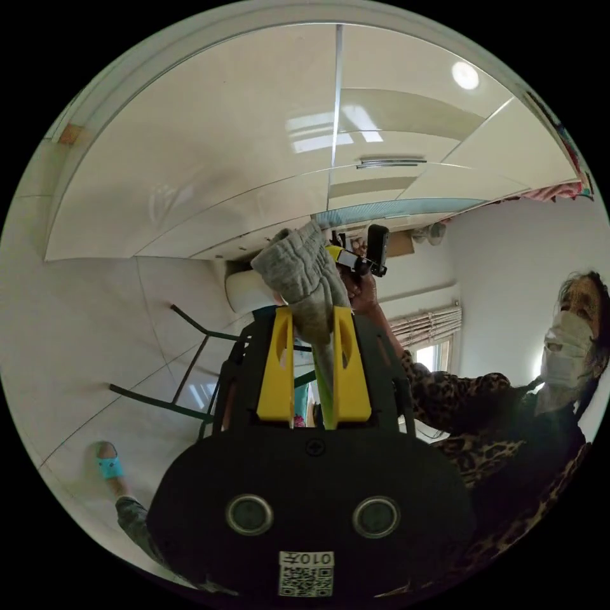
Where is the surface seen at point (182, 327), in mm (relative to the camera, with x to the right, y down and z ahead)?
(-1034, 120, 1254)

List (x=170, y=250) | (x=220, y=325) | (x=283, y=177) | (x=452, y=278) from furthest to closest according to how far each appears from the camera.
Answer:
(x=452, y=278)
(x=220, y=325)
(x=170, y=250)
(x=283, y=177)

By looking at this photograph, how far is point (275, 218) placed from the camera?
104.2 centimetres

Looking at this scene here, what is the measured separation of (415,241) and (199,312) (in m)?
3.330

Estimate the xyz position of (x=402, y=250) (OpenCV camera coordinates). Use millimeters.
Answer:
(1667, -1096, 2776)

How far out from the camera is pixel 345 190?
821 mm

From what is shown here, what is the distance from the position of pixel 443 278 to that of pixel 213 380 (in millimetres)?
3957

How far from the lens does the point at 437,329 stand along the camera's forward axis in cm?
283.2

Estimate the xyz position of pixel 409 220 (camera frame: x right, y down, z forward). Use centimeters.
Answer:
(125.1, -113.4, 181.4)

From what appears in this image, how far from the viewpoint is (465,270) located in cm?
243.9

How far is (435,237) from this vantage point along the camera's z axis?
2.107 m

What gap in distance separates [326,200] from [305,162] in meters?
0.456

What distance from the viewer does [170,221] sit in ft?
1.991

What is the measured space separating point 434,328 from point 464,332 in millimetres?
738

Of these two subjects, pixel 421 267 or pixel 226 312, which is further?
pixel 421 267

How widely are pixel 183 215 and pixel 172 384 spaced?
1.128m

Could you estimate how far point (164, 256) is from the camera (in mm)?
1081

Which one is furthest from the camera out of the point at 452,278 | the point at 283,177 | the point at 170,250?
the point at 452,278

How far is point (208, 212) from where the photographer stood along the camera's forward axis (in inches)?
26.63

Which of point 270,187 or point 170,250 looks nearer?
point 270,187

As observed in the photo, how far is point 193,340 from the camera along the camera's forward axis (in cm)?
134.2

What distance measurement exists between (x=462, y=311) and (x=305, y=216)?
3469mm

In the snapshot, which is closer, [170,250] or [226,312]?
[170,250]
